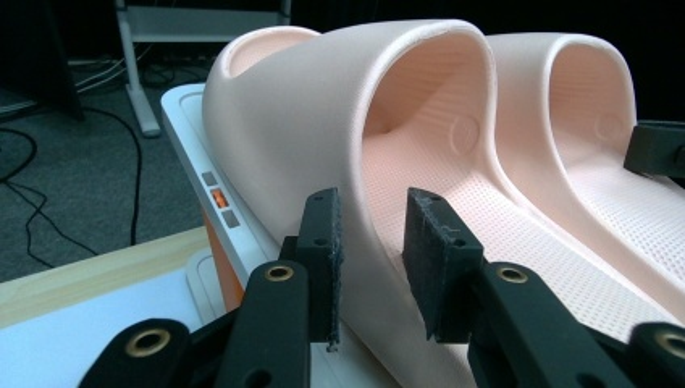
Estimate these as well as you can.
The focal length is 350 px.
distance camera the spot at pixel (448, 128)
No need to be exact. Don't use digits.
sixteen centimetres

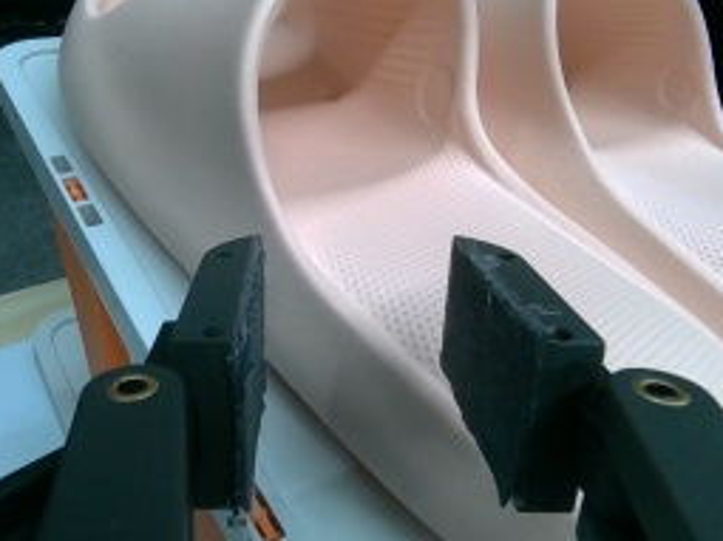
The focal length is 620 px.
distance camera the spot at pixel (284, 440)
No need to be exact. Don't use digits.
thirteen centimetres

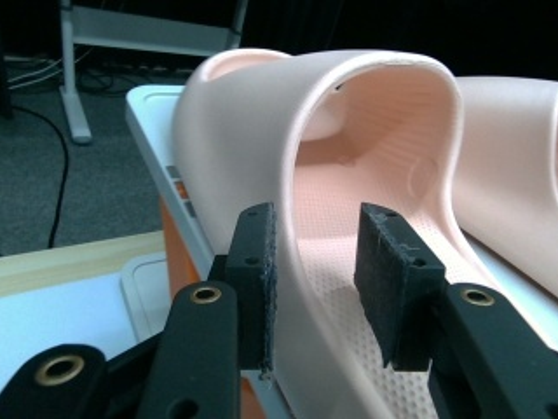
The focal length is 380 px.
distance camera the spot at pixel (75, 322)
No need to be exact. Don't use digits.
twenty-nine centimetres

